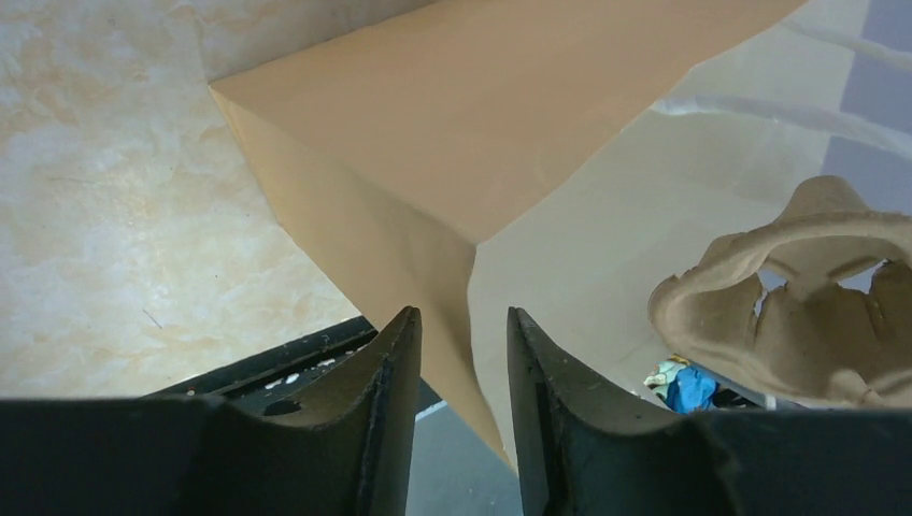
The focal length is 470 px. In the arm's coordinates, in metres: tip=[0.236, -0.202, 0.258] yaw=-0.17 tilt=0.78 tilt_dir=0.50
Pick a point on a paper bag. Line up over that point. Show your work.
Paper bag: at (416, 126)
Spot straight below the gripper: (410, 283)
Gap right in the picture ~ 0.012 m
Gap up in the picture ~ 0.054 m
Picture right, in the arm's axes = (cos(yaw), sin(yaw)) = (cos(-0.17), sin(-0.17)) = (0.986, -0.169)
Picture up, in the arm's axes = (-sin(yaw), cos(yaw)) = (0.169, 0.986)
Move = gap right * picture right + gap up * picture up = 0.012 * (0.986, -0.169) + 0.054 * (0.169, 0.986) = (0.021, 0.051) m
Target = tip + move = (0.236, -0.202) + (0.021, 0.051) = (0.257, -0.151) m
Distance to move = sqrt(0.021**2 + 0.051**2) = 0.055 m
Lined up before moving (within 0.02 m)? 0.055 >= 0.02, so no
